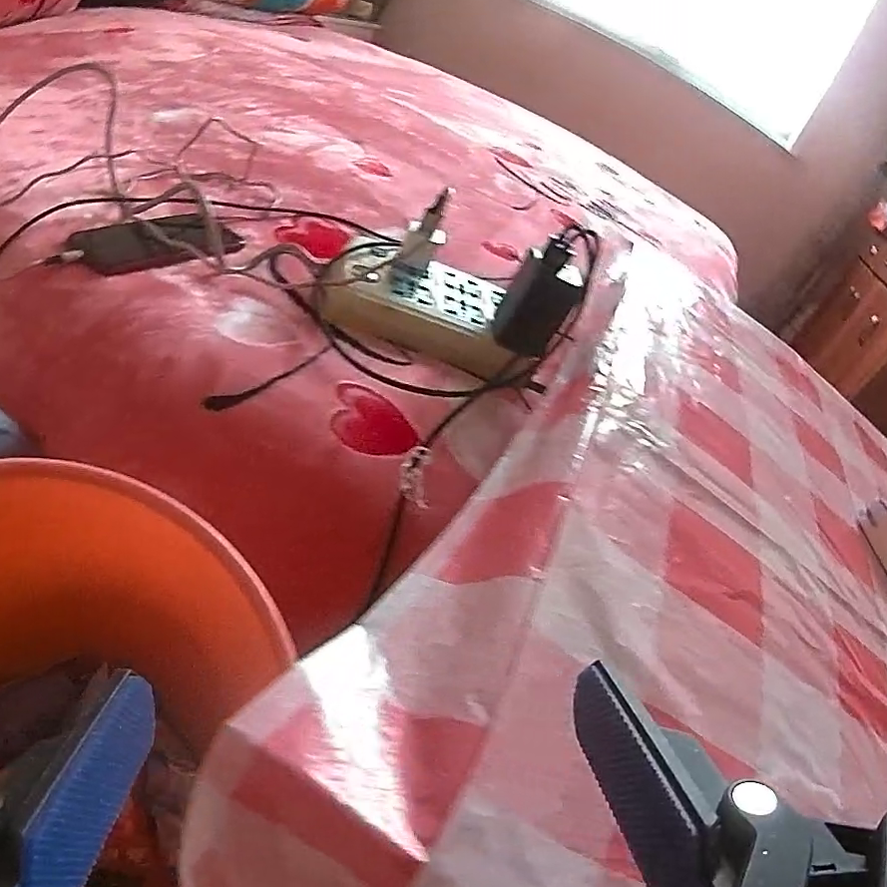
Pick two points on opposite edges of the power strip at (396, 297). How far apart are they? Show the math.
Actual size ≈ 12.4 cm
Edges: (326, 273), (490, 331)
Apparent size = sqrt((490 - 326)^2 + (331 - 273)^2) = 174 px
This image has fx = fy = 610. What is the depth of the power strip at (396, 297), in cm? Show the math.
Distance from the camera = focal length * actual size / apparent size = 610 * 12.4 / 174 = 43.5 cm
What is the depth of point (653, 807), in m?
0.075
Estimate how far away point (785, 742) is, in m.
0.172
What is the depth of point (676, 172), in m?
2.035
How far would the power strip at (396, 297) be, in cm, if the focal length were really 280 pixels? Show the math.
Distance from the camera = focal length * actual size / apparent size = 280 * 12.4 / 174 = 20.0 cm
